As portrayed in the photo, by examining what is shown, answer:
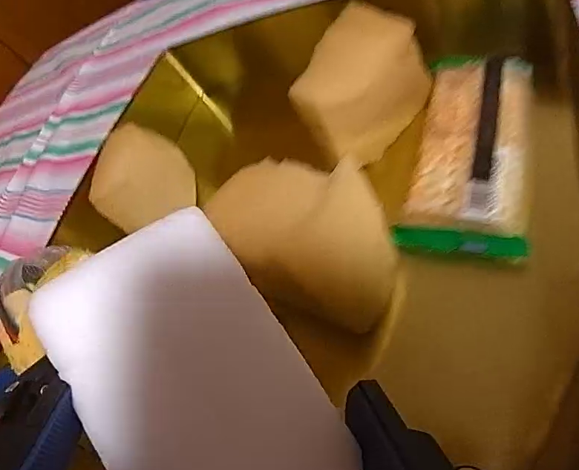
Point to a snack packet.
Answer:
(468, 160)

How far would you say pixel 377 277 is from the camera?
176 millimetres

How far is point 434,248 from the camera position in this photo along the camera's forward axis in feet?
0.607

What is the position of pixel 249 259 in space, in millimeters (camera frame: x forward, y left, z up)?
(172, 15, -9)

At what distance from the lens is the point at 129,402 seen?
0.103 m

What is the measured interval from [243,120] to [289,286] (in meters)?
0.166

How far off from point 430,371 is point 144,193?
0.165 meters

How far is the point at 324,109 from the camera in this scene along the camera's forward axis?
0.194m

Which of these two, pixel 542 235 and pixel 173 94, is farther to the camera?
pixel 173 94

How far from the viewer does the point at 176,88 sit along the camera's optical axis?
1.034ft

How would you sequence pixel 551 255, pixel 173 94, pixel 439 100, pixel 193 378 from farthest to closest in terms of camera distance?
pixel 173 94
pixel 439 100
pixel 551 255
pixel 193 378

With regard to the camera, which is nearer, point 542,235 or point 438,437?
point 438,437

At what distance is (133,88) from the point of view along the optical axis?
0.409 meters

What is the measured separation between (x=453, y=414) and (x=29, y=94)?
0.691m

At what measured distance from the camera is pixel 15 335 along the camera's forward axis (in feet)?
0.569

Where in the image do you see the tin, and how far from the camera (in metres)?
(476, 338), 0.163 metres

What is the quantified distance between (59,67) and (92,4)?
49.8cm

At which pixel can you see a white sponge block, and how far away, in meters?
(201,397), 0.106 meters

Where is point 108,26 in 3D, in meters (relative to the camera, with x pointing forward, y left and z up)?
(0.565, 0.246, 0.303)

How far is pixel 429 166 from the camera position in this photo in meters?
0.192
